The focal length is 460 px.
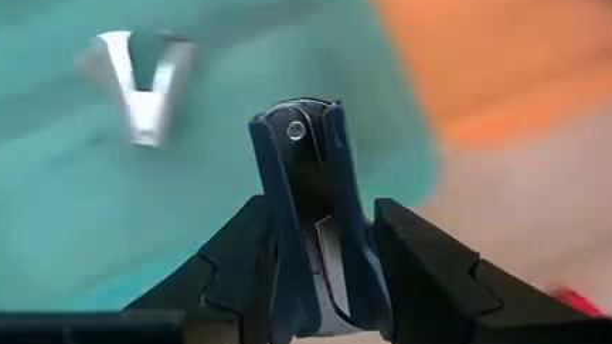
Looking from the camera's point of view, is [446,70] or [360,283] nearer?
[360,283]

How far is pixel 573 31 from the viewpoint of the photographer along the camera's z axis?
22.2cm

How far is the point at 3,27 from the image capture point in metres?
0.228

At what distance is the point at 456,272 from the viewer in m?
0.072

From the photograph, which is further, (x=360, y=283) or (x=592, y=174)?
(x=592, y=174)

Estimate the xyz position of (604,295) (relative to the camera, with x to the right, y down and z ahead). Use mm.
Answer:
(140, 58, 226)

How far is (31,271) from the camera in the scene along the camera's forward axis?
232 millimetres

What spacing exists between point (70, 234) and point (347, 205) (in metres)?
0.192

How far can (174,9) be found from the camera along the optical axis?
0.743 ft

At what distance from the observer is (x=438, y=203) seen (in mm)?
226

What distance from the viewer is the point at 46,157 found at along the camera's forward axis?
0.756ft

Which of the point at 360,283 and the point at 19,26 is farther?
the point at 19,26

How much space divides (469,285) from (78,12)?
23.5 cm

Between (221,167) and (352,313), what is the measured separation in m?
0.146

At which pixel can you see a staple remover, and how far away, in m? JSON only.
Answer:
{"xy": [306, 222], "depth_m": 0.093}

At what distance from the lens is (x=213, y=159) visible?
0.750ft

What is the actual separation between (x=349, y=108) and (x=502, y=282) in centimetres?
16.4

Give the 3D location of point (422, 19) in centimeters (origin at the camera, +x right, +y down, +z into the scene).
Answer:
(5.7, -7.5, 22.3)
